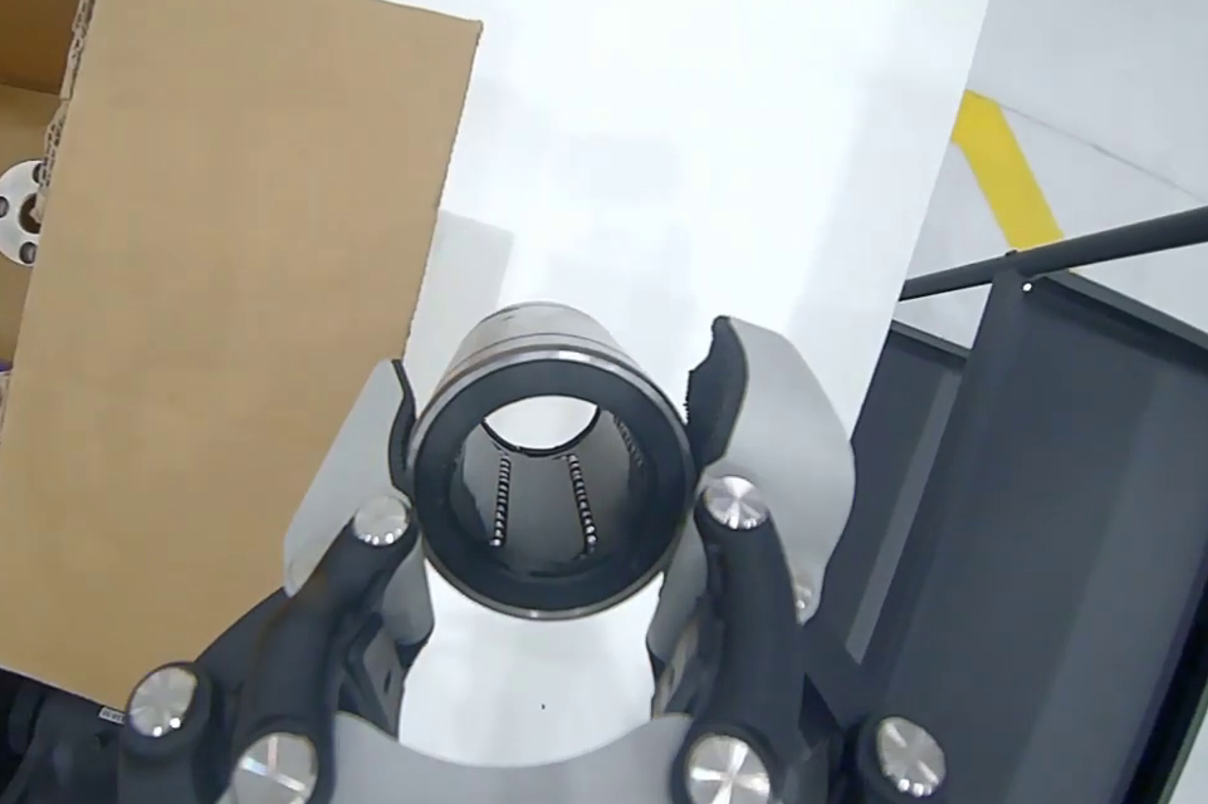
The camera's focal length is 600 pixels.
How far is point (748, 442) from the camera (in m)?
0.088
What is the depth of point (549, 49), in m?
0.343
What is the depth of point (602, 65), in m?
0.344
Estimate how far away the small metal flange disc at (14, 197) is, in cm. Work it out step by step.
Physical span ≈ 5.1 cm
Edge pixels: (11, 260), (17, 164)
Span in pixels = √((17 − 11)² + (260 − 164)²) = 96 px
Distance = focal length × physical span ÷ span in pixels = 600 × 5.1 ÷ 96 = 31.9 cm
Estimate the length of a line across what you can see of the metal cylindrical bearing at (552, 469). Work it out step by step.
Physical span ≈ 5.1 cm
Edge pixels: (484, 606), (615, 343)
Span in pixels = √((615 − 484)² + (606 − 343)²) = 294 px
